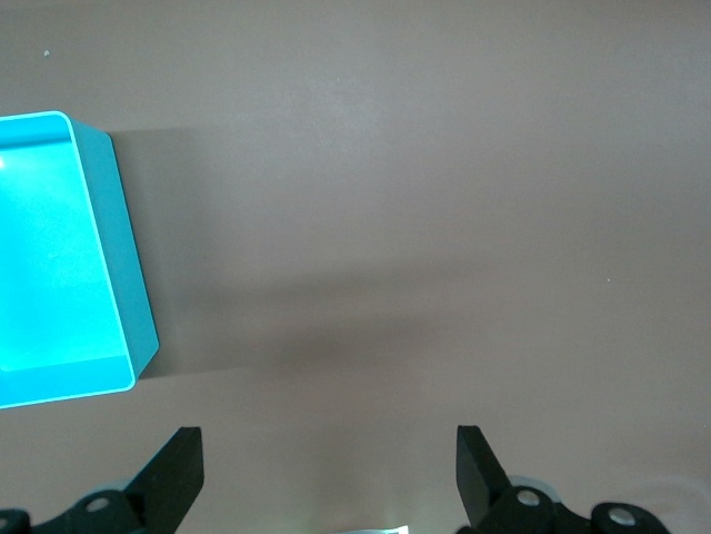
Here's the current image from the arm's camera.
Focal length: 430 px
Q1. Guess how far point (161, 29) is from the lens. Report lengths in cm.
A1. around 50.5 cm

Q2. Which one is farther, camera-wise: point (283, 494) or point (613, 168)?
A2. point (283, 494)

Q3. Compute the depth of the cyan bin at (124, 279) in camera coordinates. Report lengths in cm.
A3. around 51.1 cm

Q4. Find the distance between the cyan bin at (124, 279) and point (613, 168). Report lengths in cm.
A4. around 64.6 cm

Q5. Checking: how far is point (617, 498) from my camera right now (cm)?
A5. around 71.5 cm

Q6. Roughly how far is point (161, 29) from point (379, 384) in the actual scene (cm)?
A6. around 54.0 cm

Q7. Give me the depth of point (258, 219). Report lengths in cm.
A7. around 56.8 cm

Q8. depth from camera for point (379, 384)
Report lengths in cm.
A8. around 63.6 cm

